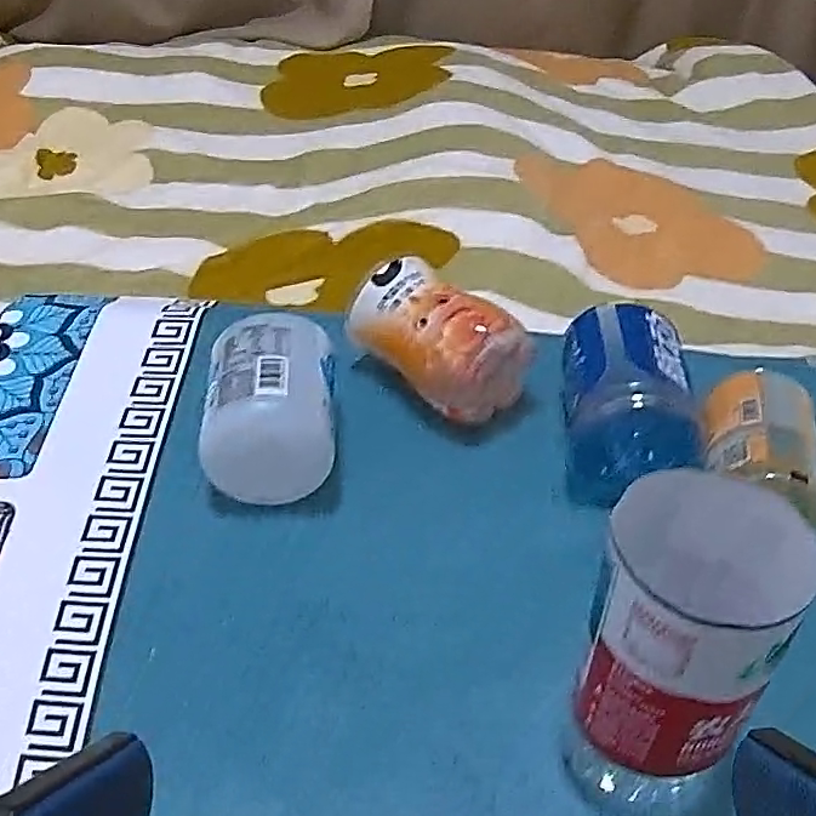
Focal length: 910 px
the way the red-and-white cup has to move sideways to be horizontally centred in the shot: left.
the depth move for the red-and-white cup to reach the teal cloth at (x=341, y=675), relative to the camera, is farther
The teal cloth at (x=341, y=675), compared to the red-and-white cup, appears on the left side in the image.
